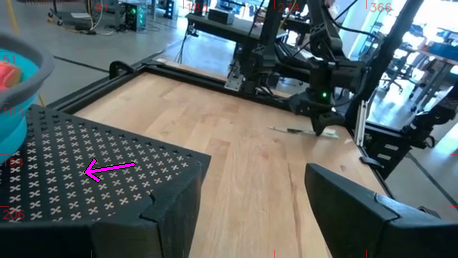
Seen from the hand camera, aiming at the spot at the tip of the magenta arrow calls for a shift down.
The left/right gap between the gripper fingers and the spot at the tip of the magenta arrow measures 5.6 inches left.
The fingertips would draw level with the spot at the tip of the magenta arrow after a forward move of 3.4 inches.
